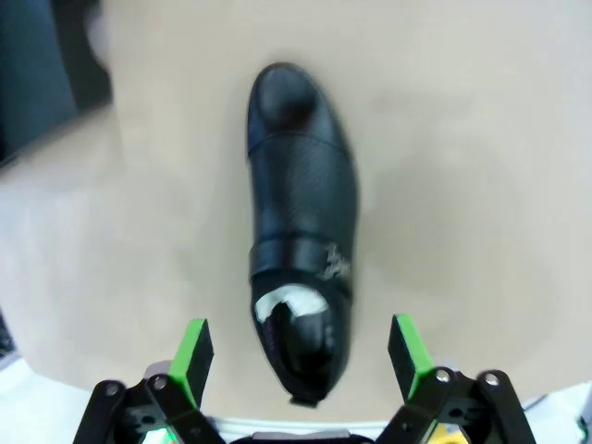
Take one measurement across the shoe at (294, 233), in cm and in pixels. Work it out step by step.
True size ≈ 7.8 cm
Endpoints: (254, 234), (354, 232)
Size in pixels = √((354 − 254)² + (234 − 232)²) = 100 px
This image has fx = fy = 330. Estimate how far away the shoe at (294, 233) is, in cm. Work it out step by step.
Distance = focal length × true size / size in pixels = 330 × 7.8 / 100 = 25.7 cm
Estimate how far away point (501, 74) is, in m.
0.231
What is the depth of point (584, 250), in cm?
25.0
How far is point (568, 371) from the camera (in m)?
0.282
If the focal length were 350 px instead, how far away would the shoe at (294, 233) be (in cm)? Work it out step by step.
Distance = focal length × true size / size in pixels = 350 × 7.8 / 100 = 27.3 cm
